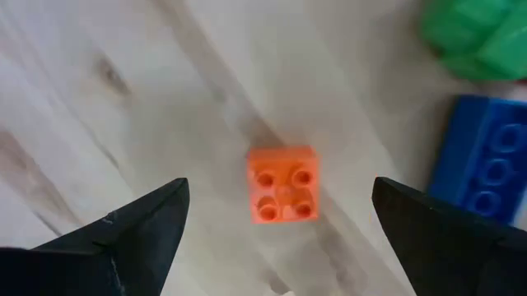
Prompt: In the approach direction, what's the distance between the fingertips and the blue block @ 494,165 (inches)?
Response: 0.7

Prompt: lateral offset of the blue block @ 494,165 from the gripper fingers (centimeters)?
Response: right: 9.8

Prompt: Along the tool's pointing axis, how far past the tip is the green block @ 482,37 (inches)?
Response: 0.5

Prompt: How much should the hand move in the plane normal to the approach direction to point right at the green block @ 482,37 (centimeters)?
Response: right: 7.3, up: 5.9

